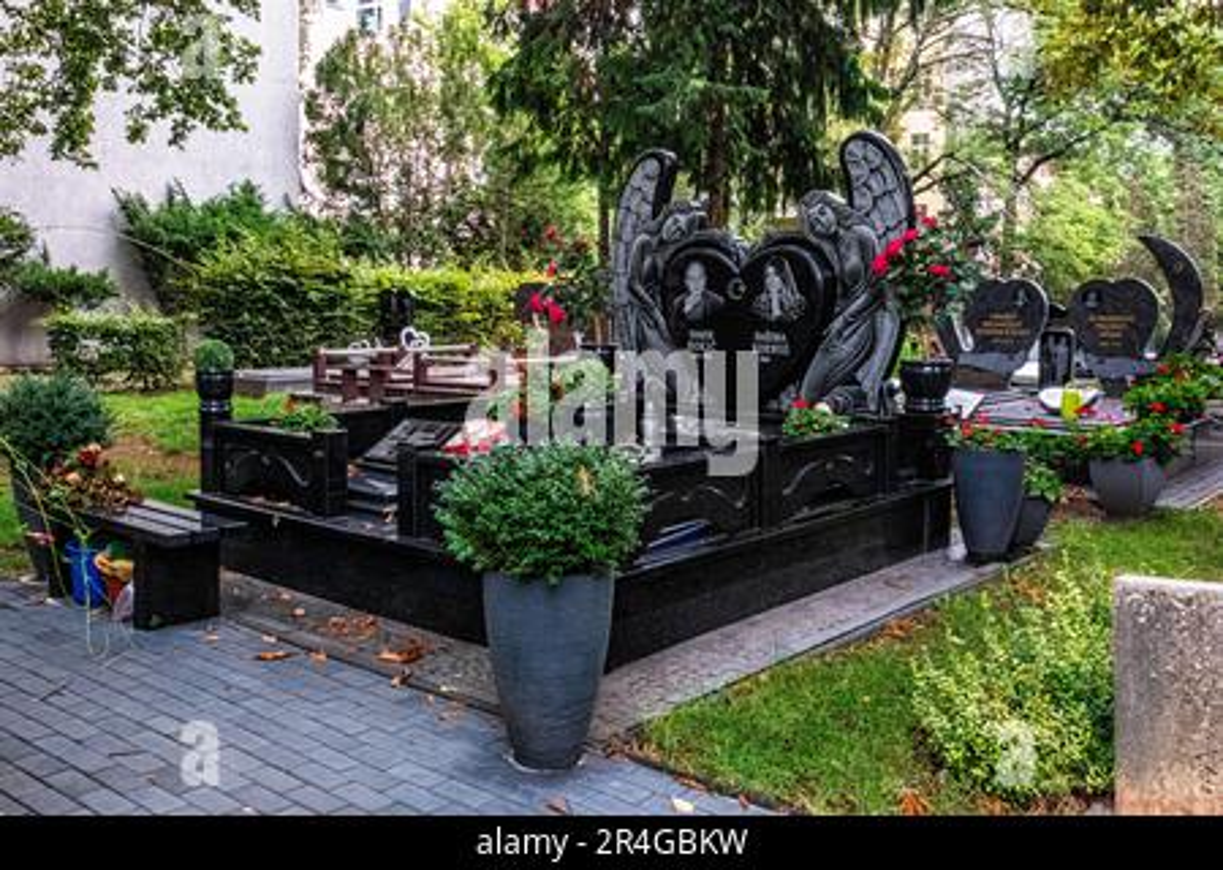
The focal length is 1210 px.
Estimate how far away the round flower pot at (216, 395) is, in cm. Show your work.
Opposite edges: (214, 371), (214, 414)
Physical span ≈ 30.1 cm
Apparent span = 414 - 371 = 43 px
Distance from the camera = focal length * physical span / apparent span = 1210 * 30.1 / 43 = 847.0 cm
